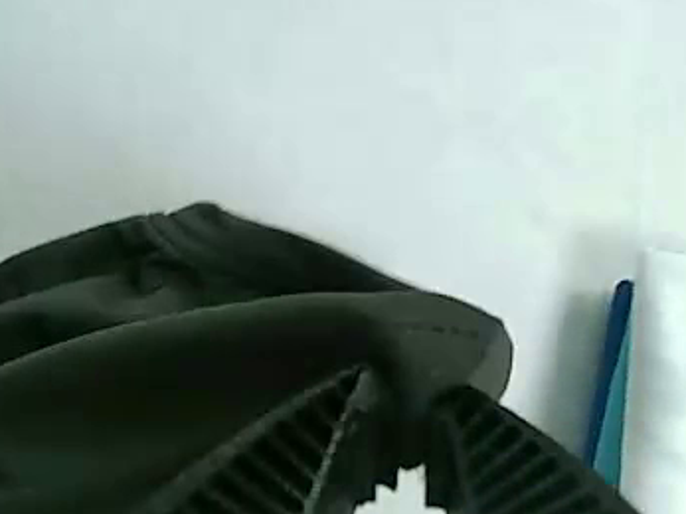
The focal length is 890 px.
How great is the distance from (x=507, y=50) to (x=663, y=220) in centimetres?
9.4

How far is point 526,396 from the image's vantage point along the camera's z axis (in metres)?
0.322

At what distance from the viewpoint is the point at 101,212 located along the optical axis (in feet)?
1.108

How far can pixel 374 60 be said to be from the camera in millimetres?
358

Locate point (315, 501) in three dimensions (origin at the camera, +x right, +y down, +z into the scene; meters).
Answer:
(-0.003, 0.028, 0.104)

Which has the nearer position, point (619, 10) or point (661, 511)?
point (661, 511)

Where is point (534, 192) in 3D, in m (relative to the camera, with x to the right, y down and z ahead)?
(0.075, -0.025, 0.344)

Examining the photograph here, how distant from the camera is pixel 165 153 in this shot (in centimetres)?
34.5

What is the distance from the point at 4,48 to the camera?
1.161 feet

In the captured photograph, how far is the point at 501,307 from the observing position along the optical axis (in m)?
0.331

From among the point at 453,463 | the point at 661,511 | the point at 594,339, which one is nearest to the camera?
the point at 453,463

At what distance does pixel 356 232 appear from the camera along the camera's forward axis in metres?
0.338

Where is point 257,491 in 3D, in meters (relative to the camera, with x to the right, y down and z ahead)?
(-0.010, 0.027, 0.104)

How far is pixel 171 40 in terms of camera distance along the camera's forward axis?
357 mm

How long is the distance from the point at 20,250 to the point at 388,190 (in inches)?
5.23

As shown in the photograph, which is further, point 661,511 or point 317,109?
point 317,109

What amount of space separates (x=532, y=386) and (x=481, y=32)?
0.146 meters

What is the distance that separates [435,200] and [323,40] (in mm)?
79

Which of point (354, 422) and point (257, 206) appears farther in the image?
point (257, 206)

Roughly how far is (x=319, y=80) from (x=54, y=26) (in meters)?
0.101

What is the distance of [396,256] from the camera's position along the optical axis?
13.23 inches

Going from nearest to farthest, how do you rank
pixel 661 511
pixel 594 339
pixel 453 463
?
1. pixel 453 463
2. pixel 661 511
3. pixel 594 339

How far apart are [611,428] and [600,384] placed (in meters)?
0.027
